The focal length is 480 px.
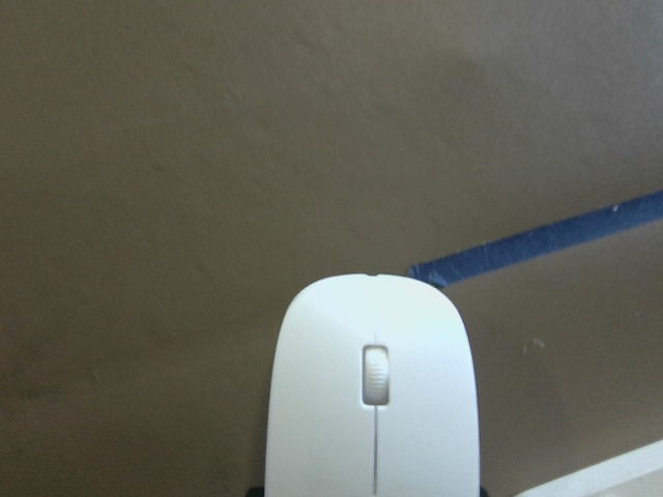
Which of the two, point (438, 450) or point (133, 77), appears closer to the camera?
point (438, 450)

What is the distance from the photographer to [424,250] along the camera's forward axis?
0.559ft

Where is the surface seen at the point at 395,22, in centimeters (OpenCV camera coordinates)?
(2.3, -8.3, 17.4)

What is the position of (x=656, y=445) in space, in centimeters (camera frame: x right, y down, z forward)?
(11.5, 6.9, 17.0)

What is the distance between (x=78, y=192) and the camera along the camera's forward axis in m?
0.17

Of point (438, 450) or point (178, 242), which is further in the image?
point (178, 242)

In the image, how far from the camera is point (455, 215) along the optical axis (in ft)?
0.56

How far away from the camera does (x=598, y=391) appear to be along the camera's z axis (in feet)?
0.56

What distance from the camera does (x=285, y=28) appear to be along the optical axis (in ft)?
0.56

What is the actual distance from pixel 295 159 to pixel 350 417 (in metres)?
0.09

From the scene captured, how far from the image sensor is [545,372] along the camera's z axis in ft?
0.56

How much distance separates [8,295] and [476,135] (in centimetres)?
17.1

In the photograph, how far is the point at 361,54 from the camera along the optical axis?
173 mm

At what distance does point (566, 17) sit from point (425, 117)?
66 mm

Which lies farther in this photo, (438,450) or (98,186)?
(98,186)

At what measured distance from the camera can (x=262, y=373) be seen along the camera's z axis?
0.17m

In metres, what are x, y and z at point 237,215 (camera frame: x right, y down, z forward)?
(-0.033, -0.012, 0.167)

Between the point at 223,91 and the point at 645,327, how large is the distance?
173 mm

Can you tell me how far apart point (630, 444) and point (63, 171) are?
0.22 metres

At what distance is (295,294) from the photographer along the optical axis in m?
0.17

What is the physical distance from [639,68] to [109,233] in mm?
201
